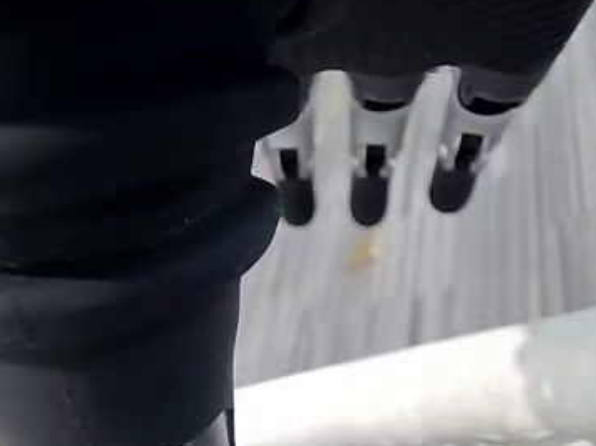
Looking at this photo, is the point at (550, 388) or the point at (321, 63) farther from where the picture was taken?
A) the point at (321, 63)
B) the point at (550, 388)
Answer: B
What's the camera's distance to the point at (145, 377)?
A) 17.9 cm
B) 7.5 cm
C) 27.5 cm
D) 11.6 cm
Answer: B
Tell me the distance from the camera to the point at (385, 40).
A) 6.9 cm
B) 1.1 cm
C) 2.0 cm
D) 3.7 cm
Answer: A
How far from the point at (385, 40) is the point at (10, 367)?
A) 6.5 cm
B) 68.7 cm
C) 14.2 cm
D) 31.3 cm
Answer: A
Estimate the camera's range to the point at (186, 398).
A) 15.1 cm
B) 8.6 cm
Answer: B
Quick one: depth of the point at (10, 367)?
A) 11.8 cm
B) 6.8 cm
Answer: B
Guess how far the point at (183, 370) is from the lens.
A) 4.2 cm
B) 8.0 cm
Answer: B
